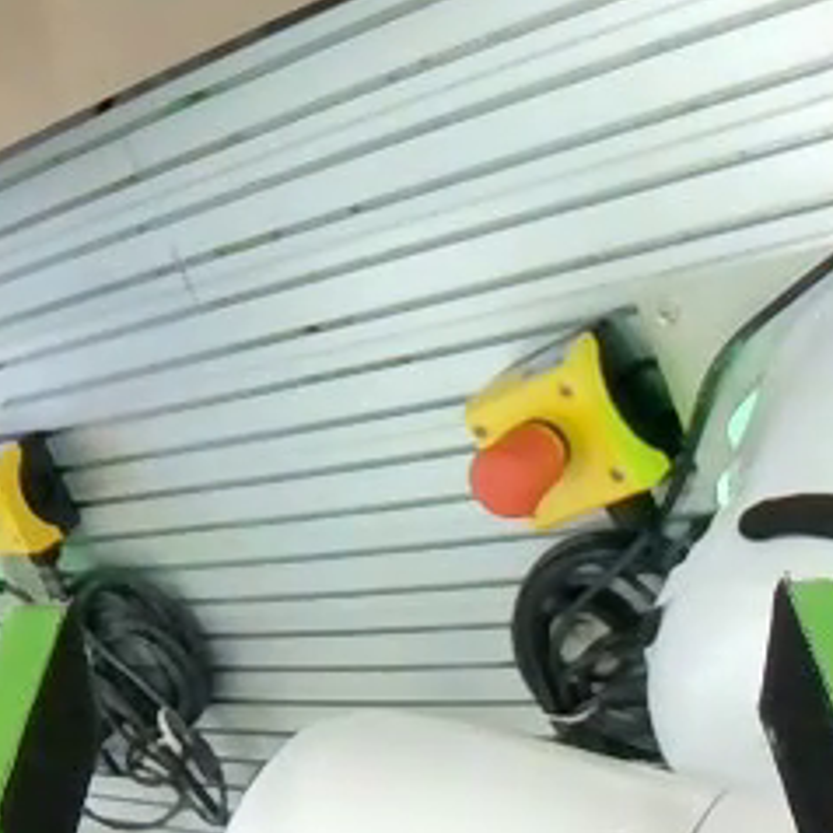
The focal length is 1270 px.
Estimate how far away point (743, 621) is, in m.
0.35
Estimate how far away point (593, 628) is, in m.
0.69
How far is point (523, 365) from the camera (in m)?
0.65
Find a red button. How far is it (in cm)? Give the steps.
Location: (523, 463)
Endpoints: (488, 504), (549, 428)
Size in pixels = √((549 − 488)² + (504 − 428)²) = 97 px
Actual size ≈ 4.7 cm
Depth = focal length × actual size ÷ size in pixels = 1270 × 4.7 ÷ 97 = 61.5 cm
